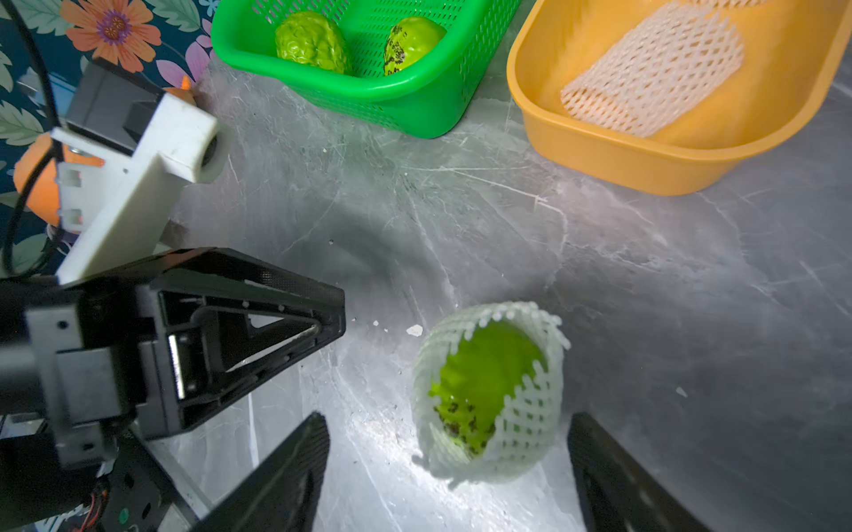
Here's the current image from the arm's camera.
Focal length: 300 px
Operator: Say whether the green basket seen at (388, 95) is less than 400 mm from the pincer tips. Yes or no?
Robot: Yes
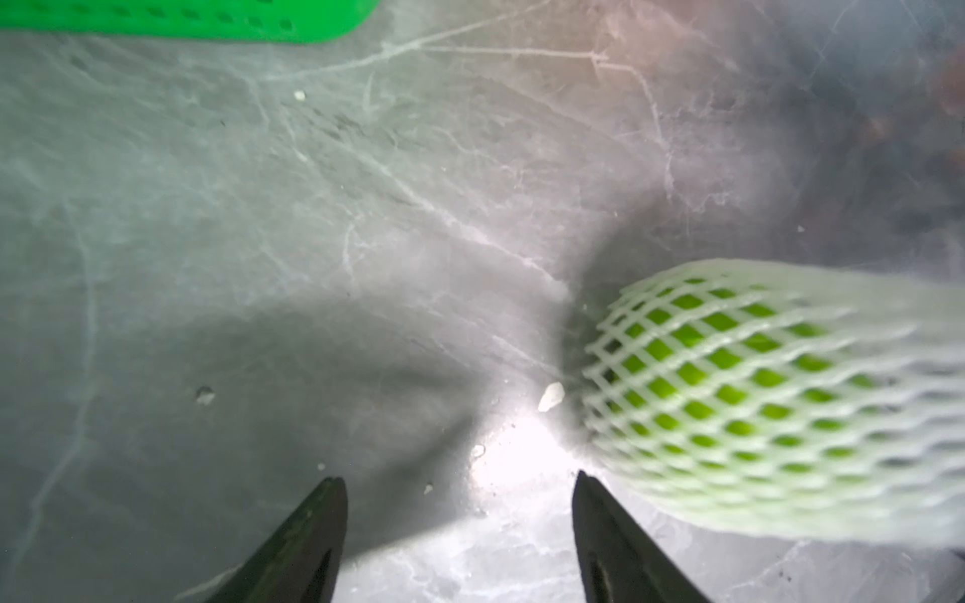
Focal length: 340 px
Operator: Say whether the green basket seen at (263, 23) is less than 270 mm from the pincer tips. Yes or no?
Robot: Yes
